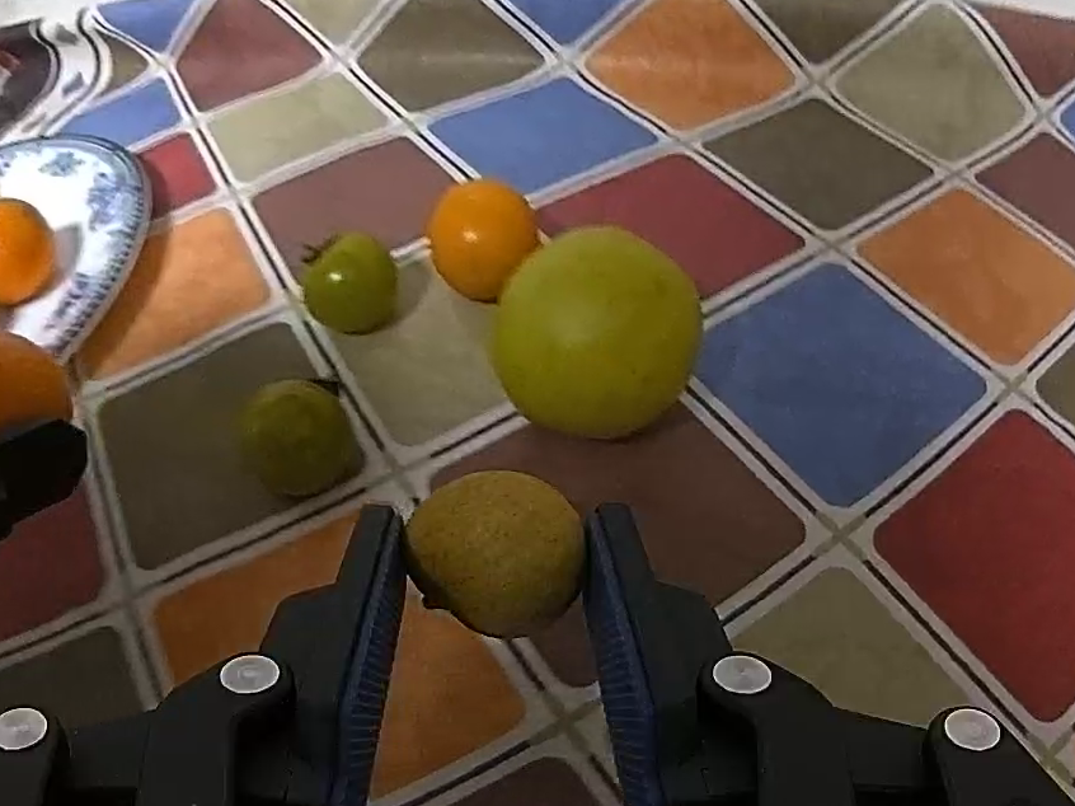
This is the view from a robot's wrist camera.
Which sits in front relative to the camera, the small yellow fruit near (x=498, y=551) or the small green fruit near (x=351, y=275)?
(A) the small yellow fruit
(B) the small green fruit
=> (A) the small yellow fruit
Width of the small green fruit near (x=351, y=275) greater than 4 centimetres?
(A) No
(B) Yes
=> (A) No
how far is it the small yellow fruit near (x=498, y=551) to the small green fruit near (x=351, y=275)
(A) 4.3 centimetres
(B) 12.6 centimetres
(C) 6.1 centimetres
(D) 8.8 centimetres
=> (B) 12.6 centimetres
